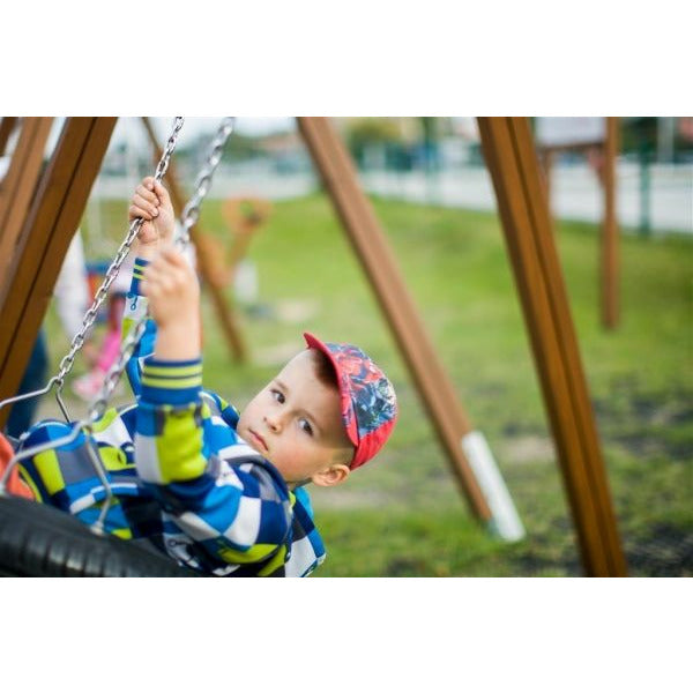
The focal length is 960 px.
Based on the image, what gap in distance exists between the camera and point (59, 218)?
2.10 meters

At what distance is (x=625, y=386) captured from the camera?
5594 mm

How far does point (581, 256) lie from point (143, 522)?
8656 millimetres

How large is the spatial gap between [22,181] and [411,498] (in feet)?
7.06

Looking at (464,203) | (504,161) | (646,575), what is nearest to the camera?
(504,161)

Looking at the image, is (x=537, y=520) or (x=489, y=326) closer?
(x=537, y=520)

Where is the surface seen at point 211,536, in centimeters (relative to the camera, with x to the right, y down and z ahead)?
(-18, 26, 130)

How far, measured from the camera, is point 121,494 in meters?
1.41

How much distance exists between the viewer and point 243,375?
593 cm

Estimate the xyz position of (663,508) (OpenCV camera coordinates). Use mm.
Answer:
(1209, 619, 3658)

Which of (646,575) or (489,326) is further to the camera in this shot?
(489,326)

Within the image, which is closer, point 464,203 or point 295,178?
point 464,203

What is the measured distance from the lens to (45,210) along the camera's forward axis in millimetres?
2090

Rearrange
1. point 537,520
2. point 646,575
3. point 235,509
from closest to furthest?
point 235,509 → point 646,575 → point 537,520

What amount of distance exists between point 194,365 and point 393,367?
17.5ft

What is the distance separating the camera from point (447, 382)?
327cm

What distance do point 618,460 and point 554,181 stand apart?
8520 millimetres

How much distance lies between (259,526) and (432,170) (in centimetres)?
1434

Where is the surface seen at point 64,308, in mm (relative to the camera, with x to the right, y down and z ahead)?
(-1550, -206, 5266)

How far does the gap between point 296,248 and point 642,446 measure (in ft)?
27.9

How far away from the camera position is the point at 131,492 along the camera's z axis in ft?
4.61

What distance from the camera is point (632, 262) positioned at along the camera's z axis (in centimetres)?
916

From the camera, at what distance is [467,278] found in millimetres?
9750
